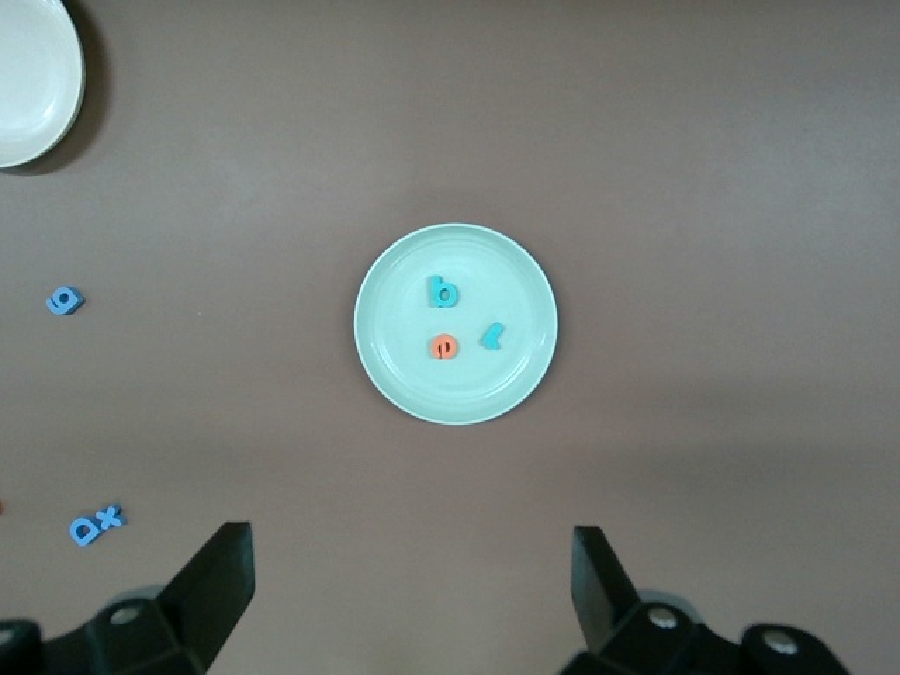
Prompt: Estimate how far the blue plate @ x=457, y=280 sits to the left or right of the gripper tips. Answer in a sentence.
Response: The lateral move that lines the hand up with the blue plate @ x=457, y=280 is 1.9 cm right.

Prompt: How far is the blue plate @ x=457, y=280 in front of your fingers, counting only the direction they point? Answer in a sentence.
Response: The along-axis distance from the fingertips to the blue plate @ x=457, y=280 works out to 39.1 cm.

Prompt: Up or down from the gripper's aim in the wrist cam: how far to the blue plate @ x=457, y=280? Answer in a sentence.
Response: To line the gripper up with the blue plate @ x=457, y=280 in its own frame, it must move 7.4 cm up.

